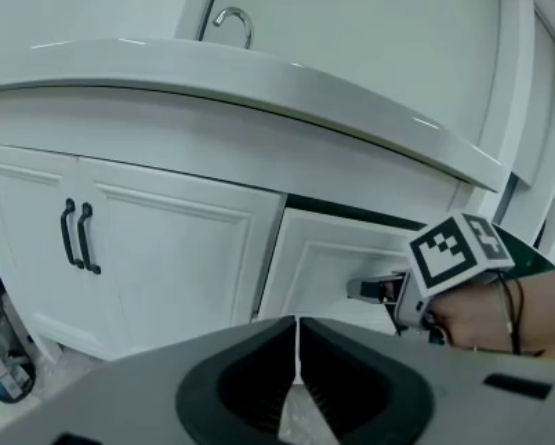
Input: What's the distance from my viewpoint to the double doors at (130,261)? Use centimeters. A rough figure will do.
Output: about 29 cm
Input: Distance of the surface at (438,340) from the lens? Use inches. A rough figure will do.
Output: about 7 in
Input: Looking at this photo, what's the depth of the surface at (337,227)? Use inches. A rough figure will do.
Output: about 11 in
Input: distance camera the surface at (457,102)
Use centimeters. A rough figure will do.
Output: about 80 cm
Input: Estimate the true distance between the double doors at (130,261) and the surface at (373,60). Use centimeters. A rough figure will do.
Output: about 111 cm
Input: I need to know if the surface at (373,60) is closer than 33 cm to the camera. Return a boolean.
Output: false
